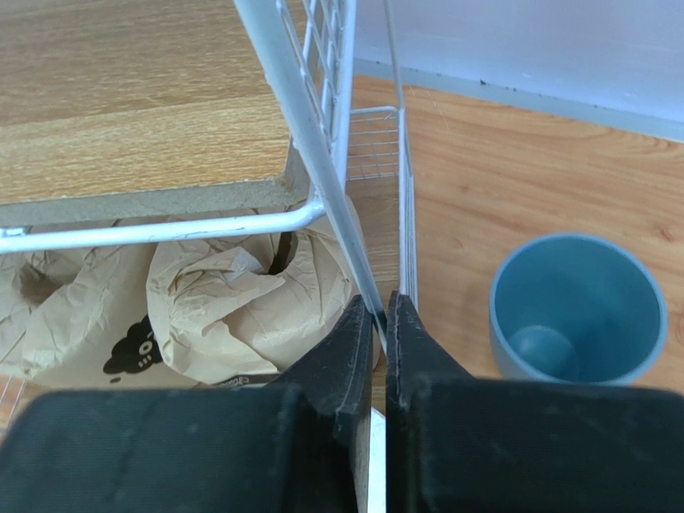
(1) What margin of depth does the surface at (x=372, y=21) have over the surface at (x=428, y=316) (centimeters)? Roughly is fine.
Solution: 11
(2) What's the depth to the surface at (x=530, y=221) (centimeters)? Roughly is fine.
Solution: 34
(3) How far is the surface at (x=369, y=173) from me, looking through this camera (centimeters)? Roughly is fine.
Solution: 40
(4) Estimate the camera's range to the surface at (x=362, y=349). (in centimeters) Roughly is fine.
Solution: 10
